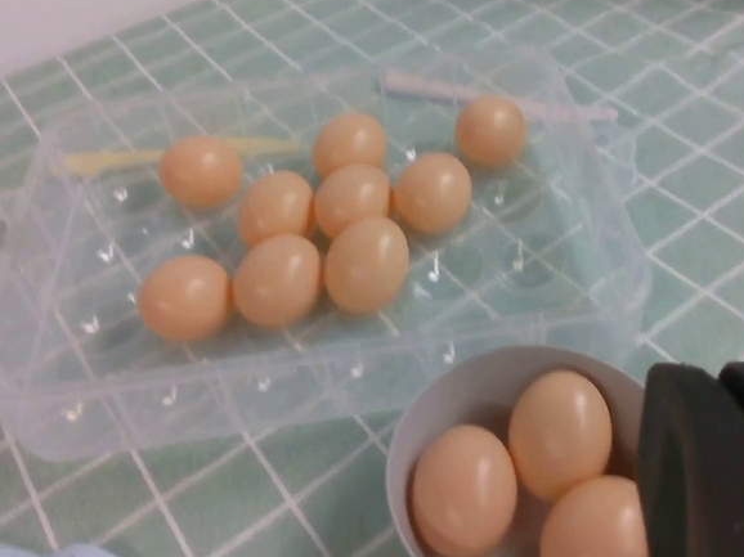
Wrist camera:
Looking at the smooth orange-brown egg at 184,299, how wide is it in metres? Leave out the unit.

0.05

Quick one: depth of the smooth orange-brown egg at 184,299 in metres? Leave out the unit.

0.41

